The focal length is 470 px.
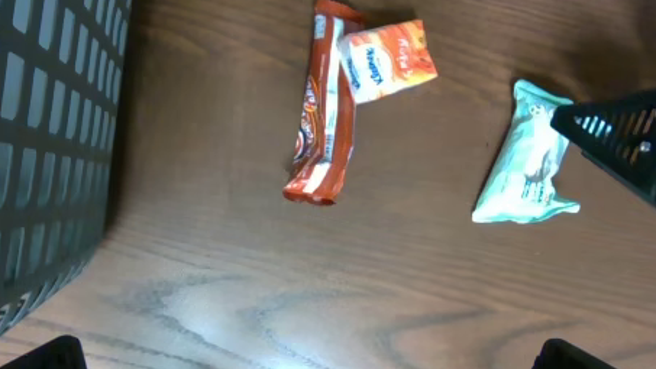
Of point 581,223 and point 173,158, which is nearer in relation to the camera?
point 173,158

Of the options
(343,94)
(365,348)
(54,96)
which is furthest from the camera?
(365,348)

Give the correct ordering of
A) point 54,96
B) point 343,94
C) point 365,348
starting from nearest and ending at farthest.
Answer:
1. point 54,96
2. point 343,94
3. point 365,348

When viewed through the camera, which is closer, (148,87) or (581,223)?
(148,87)

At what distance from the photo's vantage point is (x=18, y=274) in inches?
8.18

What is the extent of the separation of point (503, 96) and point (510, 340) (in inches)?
8.65

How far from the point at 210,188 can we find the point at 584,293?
0.348 m

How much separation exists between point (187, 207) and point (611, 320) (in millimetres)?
395

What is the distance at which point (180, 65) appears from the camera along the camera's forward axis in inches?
15.69

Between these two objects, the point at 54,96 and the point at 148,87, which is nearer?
the point at 54,96

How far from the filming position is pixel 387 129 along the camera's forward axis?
417 millimetres

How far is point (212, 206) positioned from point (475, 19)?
286 millimetres

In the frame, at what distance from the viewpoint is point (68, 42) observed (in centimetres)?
23.1

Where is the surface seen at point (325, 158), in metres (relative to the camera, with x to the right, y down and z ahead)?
(-0.003, -0.020, 0.375)

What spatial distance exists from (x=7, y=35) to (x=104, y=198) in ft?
0.669

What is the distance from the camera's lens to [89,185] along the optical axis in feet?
1.003

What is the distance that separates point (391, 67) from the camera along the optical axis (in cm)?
37.1

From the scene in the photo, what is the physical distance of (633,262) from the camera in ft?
1.442

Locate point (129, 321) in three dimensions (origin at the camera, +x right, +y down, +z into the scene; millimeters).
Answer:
(-169, 117, 388)

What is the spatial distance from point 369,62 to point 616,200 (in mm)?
265

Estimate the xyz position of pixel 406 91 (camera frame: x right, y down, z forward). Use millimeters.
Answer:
(68, -81, 420)

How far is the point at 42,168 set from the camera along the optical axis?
22.1cm

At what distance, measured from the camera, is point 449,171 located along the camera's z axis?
42.2cm
